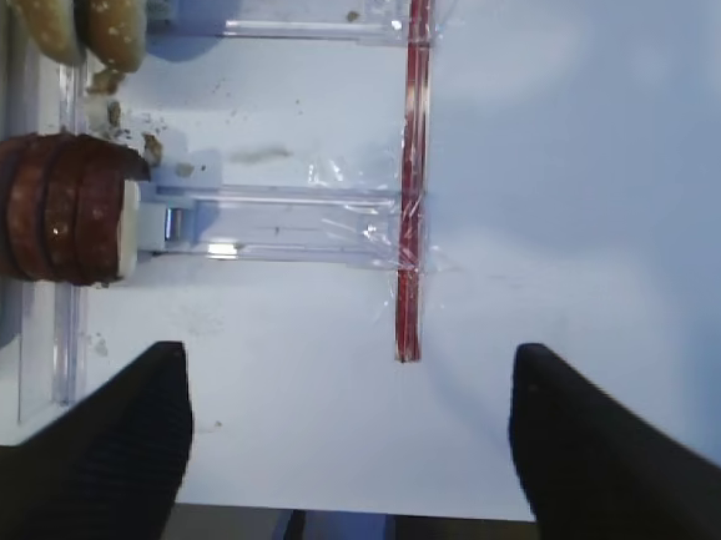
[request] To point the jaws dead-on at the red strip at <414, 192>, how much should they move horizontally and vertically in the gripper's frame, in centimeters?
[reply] right: 3.2 cm, down: 2.0 cm
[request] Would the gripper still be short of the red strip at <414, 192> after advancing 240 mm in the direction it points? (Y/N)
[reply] N
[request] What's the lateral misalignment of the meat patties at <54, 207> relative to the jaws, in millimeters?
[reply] left: 114 mm
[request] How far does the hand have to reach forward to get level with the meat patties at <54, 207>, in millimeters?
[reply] 125 mm
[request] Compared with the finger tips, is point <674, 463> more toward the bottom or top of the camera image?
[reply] bottom
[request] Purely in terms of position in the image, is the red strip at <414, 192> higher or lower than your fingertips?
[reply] higher
